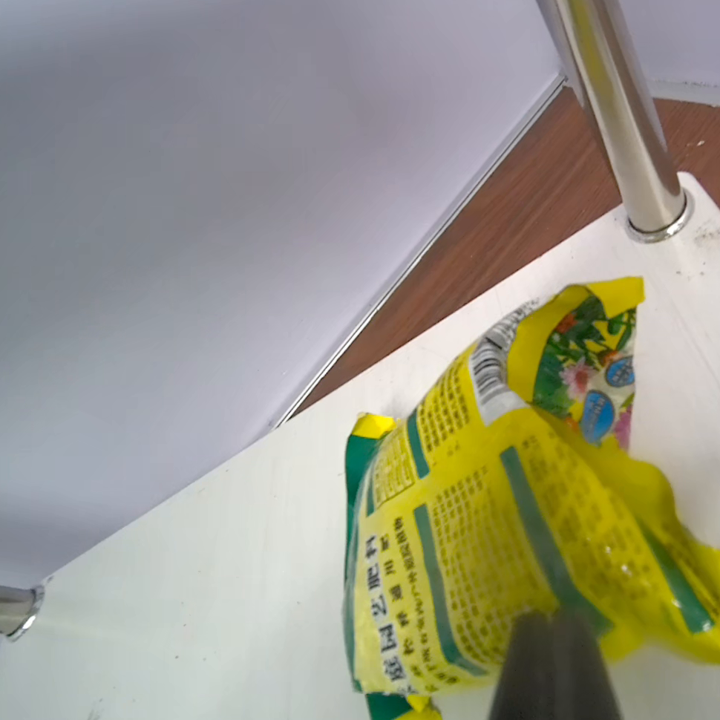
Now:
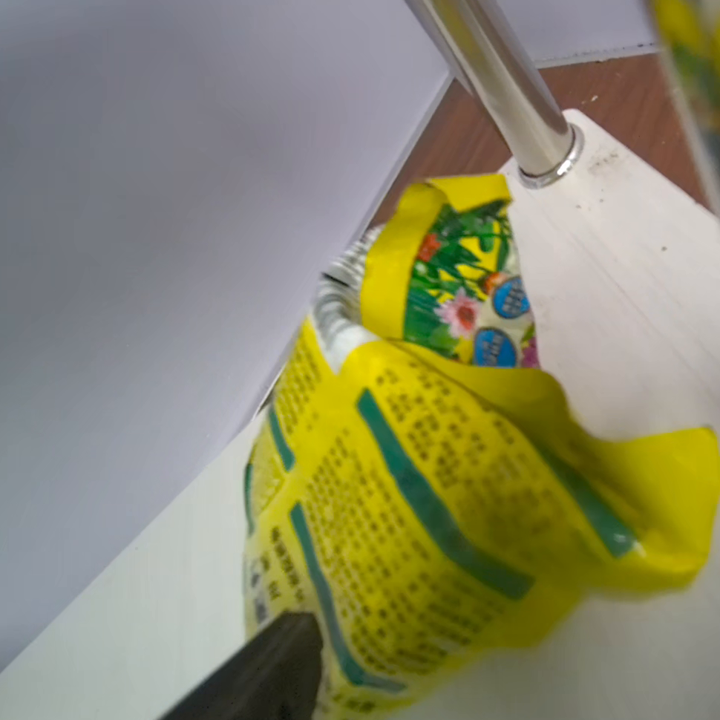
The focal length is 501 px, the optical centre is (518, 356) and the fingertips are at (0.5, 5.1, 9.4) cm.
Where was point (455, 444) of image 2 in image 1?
[578, 510]
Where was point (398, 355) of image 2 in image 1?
[541, 425]
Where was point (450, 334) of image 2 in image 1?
[568, 394]
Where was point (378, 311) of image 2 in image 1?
[519, 371]
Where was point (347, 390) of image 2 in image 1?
[494, 440]
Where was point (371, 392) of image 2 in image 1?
[516, 450]
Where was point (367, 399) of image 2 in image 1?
[511, 454]
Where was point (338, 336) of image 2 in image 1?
[495, 397]
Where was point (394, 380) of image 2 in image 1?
[537, 447]
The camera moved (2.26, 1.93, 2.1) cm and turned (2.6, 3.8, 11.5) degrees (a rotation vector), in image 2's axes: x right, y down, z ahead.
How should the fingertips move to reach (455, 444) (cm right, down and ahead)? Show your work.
Match in image 1: (578, 510)
Lens distortion: small
Corrected for the turn = (578, 510) rotated by (-2.6, -3.8, -11.5) degrees = (577, 522)
Parallax in x = 577 − 455 = 122 px
Pixels from centre = 577 − 518 = 59 px
Depth = (focal length × move right − pixels from centre × move ahead) / parallax = (501 × 2.26 − 59 × 2.1) / 122 = (1132.26 − 123.9) / 122 = 1008.36 / 122 = 8.3 cm
Right of the camera ≈ -1.0 cm
Down from the camera ≈ 1.3 cm
Offset = (right, down, depth) − fingertips = (-1.0, 1.3, 8.3) − (0.5, 5.1, 9.4) = (-1.5, -3.8, -1.1) cm
Between the fingers? no
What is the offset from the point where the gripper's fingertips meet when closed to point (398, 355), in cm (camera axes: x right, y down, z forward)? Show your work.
Match in image 1: (541, 425)
Lens distortion: small
Corrected for the turn = (541, 425) rotated by (-2.6, -3.8, -11.5) degrees = (524, 445)
Parallax in x = 524 − 398 = 126 px
Pixels from centre = 524 − 518 = 6 px
Depth = (focal length × move right − pixels from centre × move ahead) / parallax = (501 × 2.26 − 6 × 2.1) / 126 = (1132.26 − 12.6) / 126 = 1119.66 / 126 = 8.9 cm
Right of the camera = (x − centre x) × depth / focal length = (398 − 518) × 8.9 / 501 = -2.1 cm
Down from the camera = (y − centre y) × depth / focal length = (355 − 356) × 8.9 / 501 = 0.0 cm
Offset = (right, down, depth) − fingertips = (-2.1, 0.0, 8.9) − (0.5, 5.1, 9.4) = (-2.6, -5.1, -0.5) cm
Between the fingers? no
